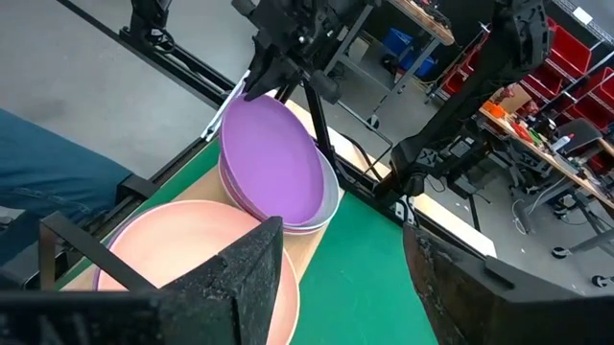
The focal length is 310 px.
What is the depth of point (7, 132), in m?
0.571
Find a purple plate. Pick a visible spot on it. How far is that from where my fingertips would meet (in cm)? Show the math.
Where the fingertips would meet: at (339, 227), depth ≈ 10.9 cm
Purple plate: at (270, 151), depth ≈ 47.1 cm
Ahead = object depth - fingertip depth = 47.1 - 10.9 = 36.2 cm
Right of the fingertips ≈ -7.0 cm
Down from the fingertips ≈ -5.4 cm
Total distance = √(ahead² + right² + down²) = √(36.2² + (-7.0)² + (-5.4)²) = 37.3 cm
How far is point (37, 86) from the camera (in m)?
1.351
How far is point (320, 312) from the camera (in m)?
0.444
